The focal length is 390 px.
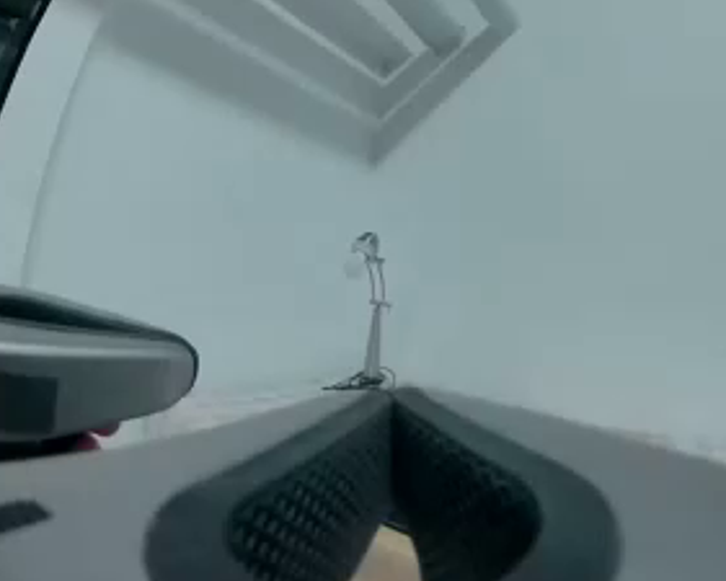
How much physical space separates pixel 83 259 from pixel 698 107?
1423 millimetres

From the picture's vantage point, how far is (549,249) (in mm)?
916

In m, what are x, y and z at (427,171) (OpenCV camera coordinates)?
(0.205, -0.371, 1.172)

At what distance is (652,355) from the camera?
752 mm

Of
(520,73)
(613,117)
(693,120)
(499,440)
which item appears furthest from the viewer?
(520,73)

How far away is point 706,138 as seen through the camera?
66.0 cm

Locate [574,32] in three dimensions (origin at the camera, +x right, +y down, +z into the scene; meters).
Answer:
(0.617, -0.722, 0.860)

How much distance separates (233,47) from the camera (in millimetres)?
894

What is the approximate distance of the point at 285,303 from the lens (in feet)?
3.60

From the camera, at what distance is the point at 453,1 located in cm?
113.9

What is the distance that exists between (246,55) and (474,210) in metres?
0.78

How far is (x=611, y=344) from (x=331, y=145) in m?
0.97

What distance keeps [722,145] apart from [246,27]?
127.6 cm

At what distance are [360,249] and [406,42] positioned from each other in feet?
2.99

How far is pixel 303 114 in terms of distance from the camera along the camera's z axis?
108.9 centimetres

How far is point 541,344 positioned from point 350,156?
2.733ft

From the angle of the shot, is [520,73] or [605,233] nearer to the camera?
[605,233]

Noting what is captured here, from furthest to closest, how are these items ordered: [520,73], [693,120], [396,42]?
[396,42], [520,73], [693,120]

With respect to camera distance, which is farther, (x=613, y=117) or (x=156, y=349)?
(x=613, y=117)

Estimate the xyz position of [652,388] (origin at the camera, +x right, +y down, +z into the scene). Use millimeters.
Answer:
(627, 246, 747)

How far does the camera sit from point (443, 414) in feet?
0.32

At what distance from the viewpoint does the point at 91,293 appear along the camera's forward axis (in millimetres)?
732

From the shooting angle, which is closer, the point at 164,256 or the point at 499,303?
the point at 164,256
